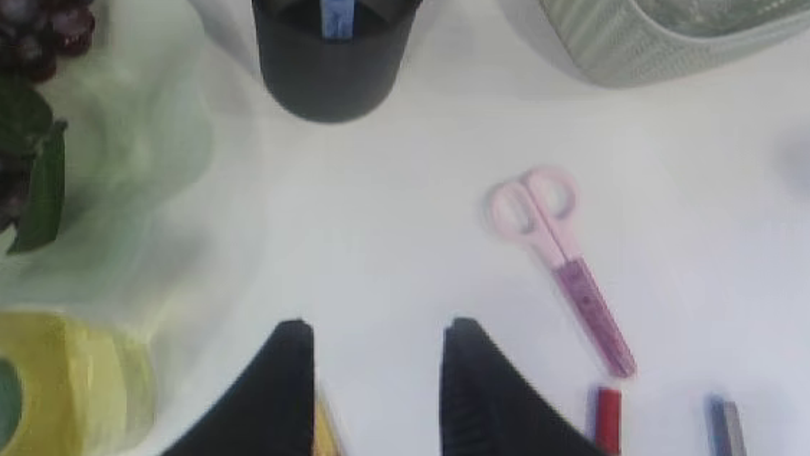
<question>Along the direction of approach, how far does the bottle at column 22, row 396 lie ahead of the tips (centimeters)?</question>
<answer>around 7.0 centimeters</answer>
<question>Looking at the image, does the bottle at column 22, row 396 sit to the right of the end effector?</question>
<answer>no</answer>
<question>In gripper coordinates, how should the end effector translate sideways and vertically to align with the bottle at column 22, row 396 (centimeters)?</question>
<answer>left: 10.3 centimeters, down: 6.1 centimeters</answer>
